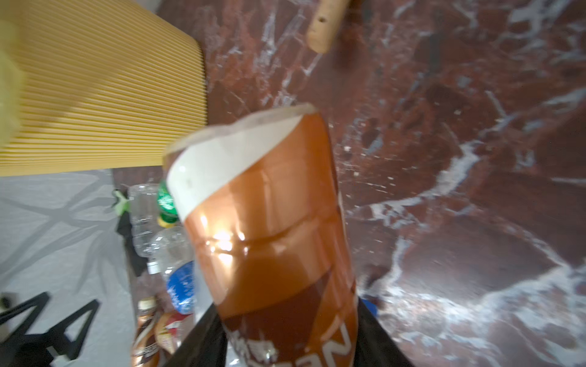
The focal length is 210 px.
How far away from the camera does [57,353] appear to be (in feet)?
1.079

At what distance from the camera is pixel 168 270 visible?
12.74 inches

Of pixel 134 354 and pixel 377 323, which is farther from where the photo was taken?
pixel 134 354

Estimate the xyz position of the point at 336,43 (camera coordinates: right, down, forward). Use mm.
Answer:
(50, -129, 201)

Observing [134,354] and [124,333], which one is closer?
[134,354]

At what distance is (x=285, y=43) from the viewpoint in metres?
0.237

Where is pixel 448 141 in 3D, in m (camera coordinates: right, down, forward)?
(0.122, -0.031, 0.154)

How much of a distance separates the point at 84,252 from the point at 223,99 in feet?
2.269

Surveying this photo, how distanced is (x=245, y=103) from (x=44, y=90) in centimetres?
19.3

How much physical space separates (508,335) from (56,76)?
1.387 ft

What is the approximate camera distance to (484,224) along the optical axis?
0.145 metres

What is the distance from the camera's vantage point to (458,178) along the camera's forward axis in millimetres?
152

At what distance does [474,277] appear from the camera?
5.89 inches

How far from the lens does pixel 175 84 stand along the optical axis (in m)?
0.293

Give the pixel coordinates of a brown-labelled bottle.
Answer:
(269, 222)

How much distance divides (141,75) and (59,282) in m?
0.681

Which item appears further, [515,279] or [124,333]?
[124,333]

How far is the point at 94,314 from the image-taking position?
359 mm
